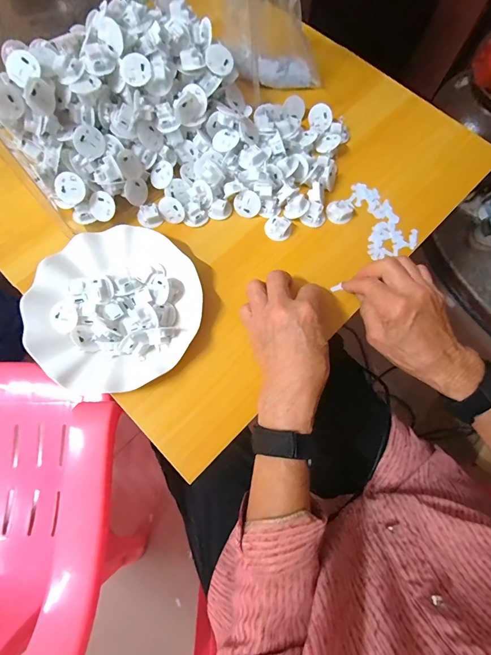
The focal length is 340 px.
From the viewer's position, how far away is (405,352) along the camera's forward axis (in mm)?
331

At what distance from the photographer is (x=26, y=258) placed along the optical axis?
41.4 centimetres

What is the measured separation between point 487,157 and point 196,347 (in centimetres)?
49.3

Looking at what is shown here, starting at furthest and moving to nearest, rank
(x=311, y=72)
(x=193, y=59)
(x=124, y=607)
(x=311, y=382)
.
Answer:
(x=124, y=607), (x=311, y=72), (x=193, y=59), (x=311, y=382)

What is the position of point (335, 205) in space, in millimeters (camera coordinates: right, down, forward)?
(112, -152, 423)

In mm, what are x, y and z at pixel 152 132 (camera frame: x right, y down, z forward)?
(-110, -231, 401)

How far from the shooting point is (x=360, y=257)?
430mm

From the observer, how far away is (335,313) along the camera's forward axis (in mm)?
368

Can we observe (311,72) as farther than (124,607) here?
No

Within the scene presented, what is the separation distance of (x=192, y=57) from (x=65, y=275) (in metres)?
0.283

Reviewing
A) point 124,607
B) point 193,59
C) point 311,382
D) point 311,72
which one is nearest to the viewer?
point 311,382

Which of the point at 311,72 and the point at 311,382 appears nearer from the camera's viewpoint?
the point at 311,382

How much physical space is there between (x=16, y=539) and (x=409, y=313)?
0.661 metres

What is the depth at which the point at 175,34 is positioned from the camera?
0.379m

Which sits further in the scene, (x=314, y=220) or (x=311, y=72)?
(x=311, y=72)

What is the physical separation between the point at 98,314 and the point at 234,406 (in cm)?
17.8

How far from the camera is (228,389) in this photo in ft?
1.247

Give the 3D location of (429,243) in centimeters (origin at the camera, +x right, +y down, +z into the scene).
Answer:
(53.1, -24.2, 97.7)

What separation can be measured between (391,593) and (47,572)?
51.4cm

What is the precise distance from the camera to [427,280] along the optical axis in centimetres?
35.2

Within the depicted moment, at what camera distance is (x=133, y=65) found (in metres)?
0.363

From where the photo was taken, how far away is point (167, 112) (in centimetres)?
38.8

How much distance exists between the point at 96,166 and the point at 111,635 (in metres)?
1.006
